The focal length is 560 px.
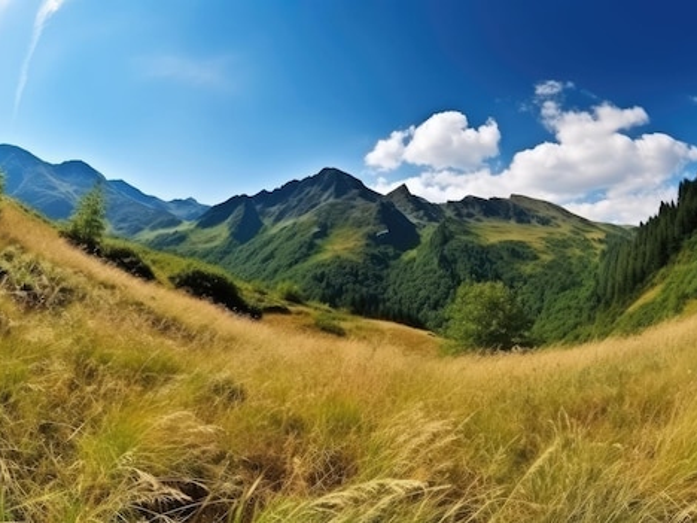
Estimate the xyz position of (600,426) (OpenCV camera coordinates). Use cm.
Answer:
(228, 149, 496)

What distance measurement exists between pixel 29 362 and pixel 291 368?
2739mm

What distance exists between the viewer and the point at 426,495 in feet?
11.0

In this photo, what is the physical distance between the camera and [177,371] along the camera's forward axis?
223 inches

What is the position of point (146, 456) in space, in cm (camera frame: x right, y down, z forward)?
(-126, 123, 363)

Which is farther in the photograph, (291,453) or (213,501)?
(291,453)

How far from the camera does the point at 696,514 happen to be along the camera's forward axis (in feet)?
10.8

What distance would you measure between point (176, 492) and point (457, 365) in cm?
599

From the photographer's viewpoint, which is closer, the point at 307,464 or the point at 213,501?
the point at 213,501

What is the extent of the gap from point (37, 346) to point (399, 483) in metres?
3.54

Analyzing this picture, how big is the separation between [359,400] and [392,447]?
1065mm

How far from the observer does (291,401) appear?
4.96 metres

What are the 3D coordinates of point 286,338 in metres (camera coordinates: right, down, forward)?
(-1.40, 1.78, 13.07)

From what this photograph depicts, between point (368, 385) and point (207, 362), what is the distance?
1738 millimetres

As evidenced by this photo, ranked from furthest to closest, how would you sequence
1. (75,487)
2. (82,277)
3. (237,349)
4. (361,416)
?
(82,277)
(237,349)
(361,416)
(75,487)

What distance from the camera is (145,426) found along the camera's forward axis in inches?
152

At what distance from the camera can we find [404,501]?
3.47m

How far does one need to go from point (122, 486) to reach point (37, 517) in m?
0.41

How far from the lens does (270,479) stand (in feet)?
13.0

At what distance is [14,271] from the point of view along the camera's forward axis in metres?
11.5

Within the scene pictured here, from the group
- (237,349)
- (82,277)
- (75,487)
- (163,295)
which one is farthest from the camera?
(163,295)

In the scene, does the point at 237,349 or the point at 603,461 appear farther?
the point at 237,349

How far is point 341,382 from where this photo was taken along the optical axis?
19.1ft
